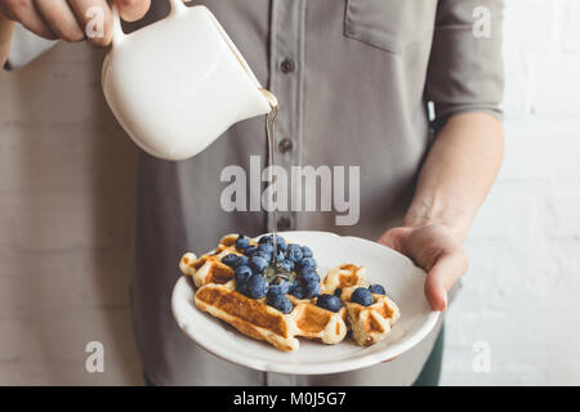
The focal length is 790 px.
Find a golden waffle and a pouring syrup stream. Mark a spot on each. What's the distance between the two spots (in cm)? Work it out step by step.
Golden waffle: pixel (303, 309), depth ≈ 65.7 cm
Pouring syrup stream: pixel (273, 216), depth ≈ 71.5 cm
Gap across the image ≈ 8.0 cm
Depth gap = 71.5 - 65.7 = 5.8 cm
Straight-line distance = √(gap across the image² + depth gap²) = √(8.0² + 5.8²) = 9.9 cm
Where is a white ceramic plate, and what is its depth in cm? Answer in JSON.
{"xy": [316, 350], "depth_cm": 62.9}
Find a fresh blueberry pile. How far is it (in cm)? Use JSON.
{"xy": [275, 285], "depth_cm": 66.9}
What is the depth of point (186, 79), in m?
0.58
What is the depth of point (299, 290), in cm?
68.5
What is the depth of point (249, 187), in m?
0.80
